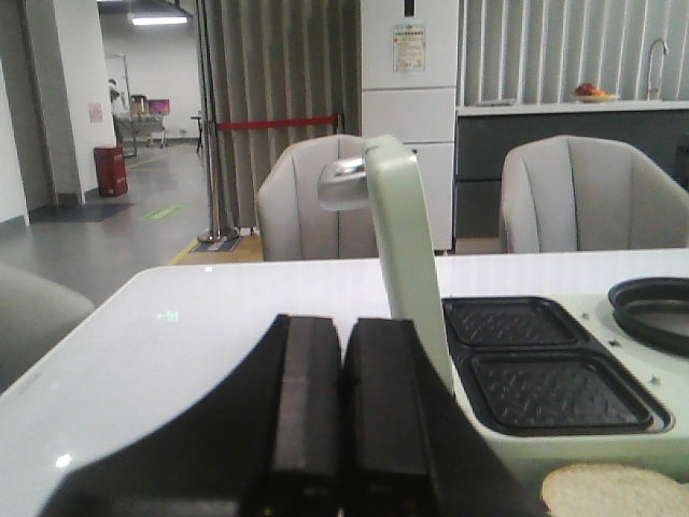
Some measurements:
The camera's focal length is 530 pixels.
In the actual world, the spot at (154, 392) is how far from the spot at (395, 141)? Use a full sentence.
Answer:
The straight-line distance between the spot at (154, 392) and the spot at (395, 141) is 35.0 centimeters.
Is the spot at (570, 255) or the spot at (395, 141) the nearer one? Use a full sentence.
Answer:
Out of the spot at (570, 255) and the spot at (395, 141), closest to the camera is the spot at (395, 141).
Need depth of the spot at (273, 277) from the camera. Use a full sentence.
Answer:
The z-distance from the camera to the spot at (273, 277) is 86.9 centimeters.
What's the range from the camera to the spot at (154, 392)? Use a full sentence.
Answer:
From where the picture was taken, the spot at (154, 392) is about 53.8 centimeters away.
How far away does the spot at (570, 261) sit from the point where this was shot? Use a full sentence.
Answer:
The distance from the camera to the spot at (570, 261) is 89.9 centimeters.
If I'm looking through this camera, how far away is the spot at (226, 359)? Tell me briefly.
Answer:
The depth of the spot at (226, 359) is 60.3 centimeters.
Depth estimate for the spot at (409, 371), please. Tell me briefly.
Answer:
The spot at (409, 371) sits 9.5 centimeters from the camera.
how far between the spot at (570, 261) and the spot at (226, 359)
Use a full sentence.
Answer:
The estimated distance from the spot at (226, 359) to the spot at (570, 261) is 60.2 centimeters.
